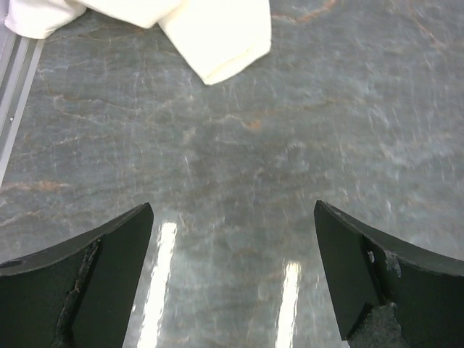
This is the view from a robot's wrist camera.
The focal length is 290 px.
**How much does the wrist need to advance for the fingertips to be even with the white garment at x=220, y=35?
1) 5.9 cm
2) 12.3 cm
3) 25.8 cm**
3)

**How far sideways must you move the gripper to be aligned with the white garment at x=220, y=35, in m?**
left 0.017 m

